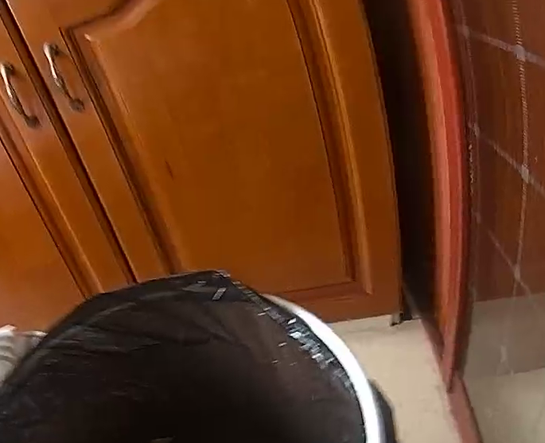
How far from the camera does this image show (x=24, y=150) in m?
0.638

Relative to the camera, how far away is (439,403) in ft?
2.265

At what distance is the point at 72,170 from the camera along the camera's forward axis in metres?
0.663

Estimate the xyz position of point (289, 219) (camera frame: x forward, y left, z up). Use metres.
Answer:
(0.735, -0.025, 0.004)

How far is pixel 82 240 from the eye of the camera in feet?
2.372

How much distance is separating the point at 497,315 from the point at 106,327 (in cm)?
44.8

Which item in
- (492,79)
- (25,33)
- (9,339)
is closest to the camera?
(9,339)

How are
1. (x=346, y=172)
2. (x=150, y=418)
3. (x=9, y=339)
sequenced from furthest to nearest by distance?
(x=346, y=172) → (x=9, y=339) → (x=150, y=418)

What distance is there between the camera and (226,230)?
0.738m

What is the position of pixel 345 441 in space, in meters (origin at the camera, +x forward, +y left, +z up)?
(0.201, -0.036, -0.093)

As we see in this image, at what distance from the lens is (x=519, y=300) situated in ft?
1.478

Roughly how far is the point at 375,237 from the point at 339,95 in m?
0.230

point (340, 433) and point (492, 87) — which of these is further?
point (492, 87)

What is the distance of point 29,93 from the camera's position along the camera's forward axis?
1.957ft

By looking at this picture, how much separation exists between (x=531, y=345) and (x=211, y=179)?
1.518ft

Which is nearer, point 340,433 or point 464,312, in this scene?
point 340,433

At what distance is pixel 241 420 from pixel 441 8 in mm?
436

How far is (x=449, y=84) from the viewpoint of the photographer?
504 millimetres

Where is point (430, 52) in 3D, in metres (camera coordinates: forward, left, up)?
(0.543, -0.195, 0.209)

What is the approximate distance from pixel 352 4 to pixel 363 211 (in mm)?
303

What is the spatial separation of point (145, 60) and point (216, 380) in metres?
0.472

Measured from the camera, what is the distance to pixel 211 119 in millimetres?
651

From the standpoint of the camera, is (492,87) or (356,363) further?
(492,87)
